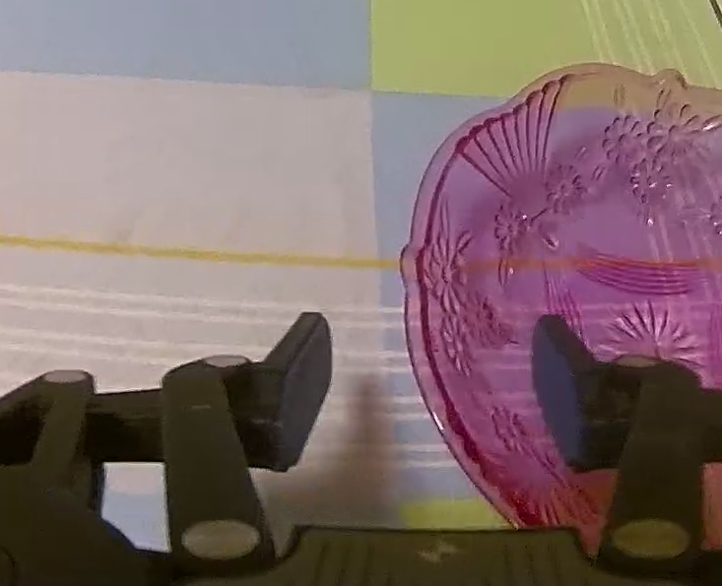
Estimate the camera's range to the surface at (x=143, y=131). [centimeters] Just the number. 24.5
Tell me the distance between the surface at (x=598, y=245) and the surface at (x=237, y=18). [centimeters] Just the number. 16.1
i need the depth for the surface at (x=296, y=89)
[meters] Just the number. 0.261
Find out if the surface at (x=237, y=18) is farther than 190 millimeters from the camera yep
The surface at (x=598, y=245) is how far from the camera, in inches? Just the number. 9.1
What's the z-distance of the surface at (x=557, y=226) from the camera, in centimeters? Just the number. 22.8
